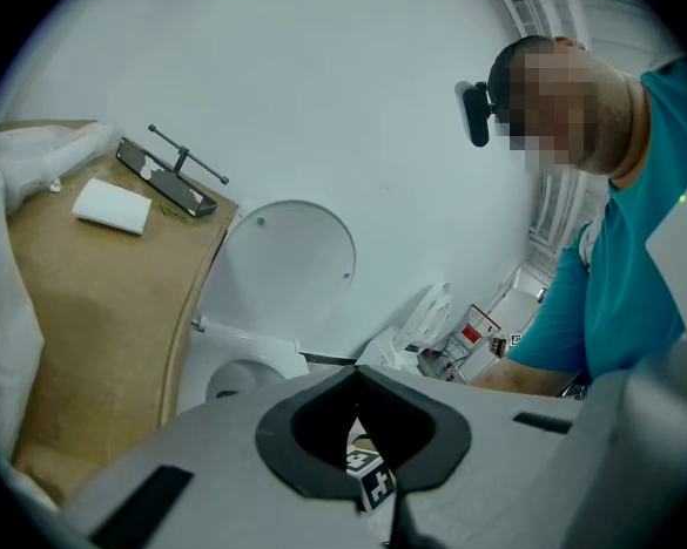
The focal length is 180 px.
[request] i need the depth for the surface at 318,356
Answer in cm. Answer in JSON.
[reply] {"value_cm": 112}
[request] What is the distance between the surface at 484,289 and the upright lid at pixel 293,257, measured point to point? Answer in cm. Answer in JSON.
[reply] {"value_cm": 240}
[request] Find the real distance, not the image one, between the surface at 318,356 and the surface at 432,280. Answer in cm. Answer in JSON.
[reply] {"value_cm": 96}
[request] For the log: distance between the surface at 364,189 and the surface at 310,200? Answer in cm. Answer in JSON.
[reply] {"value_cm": 21}
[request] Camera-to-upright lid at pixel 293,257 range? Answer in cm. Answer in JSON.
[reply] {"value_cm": 43}
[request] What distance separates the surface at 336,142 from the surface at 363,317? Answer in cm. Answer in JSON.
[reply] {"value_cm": 91}
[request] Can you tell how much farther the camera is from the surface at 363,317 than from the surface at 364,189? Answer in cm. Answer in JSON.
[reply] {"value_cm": 43}
